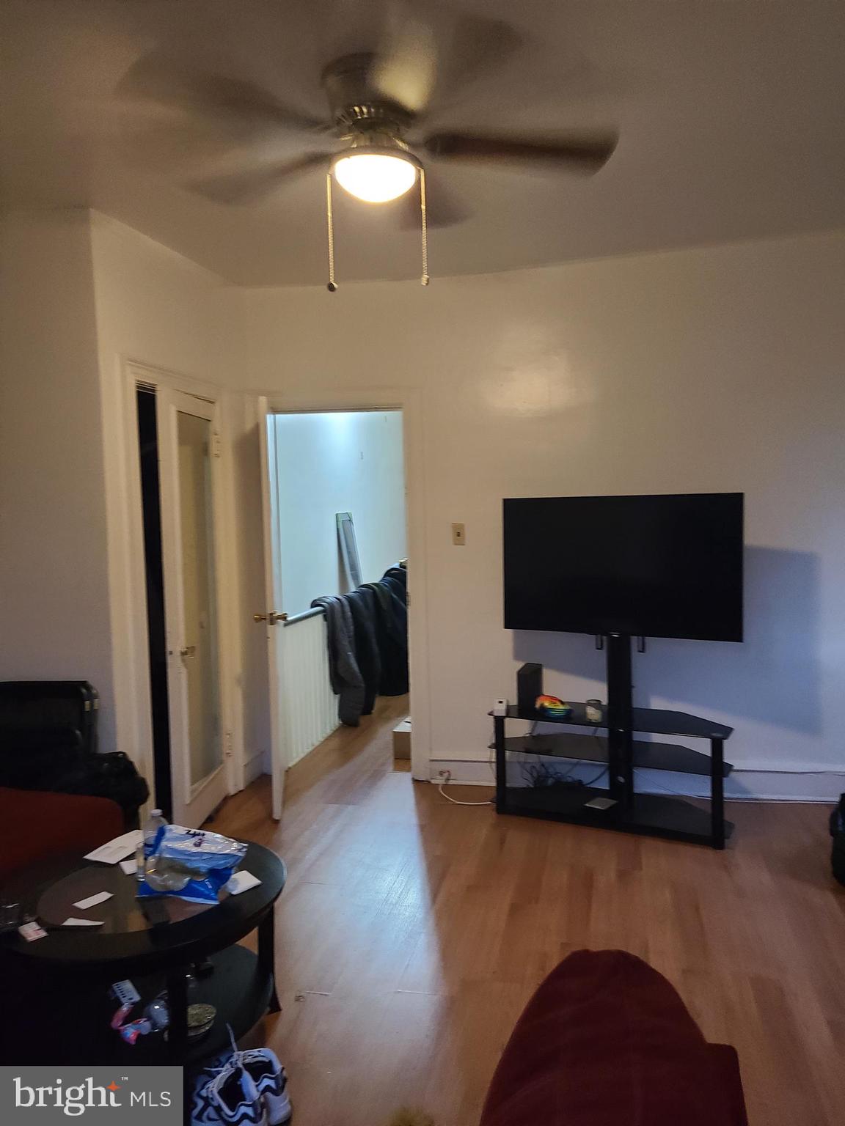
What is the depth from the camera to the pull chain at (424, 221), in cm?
235.6
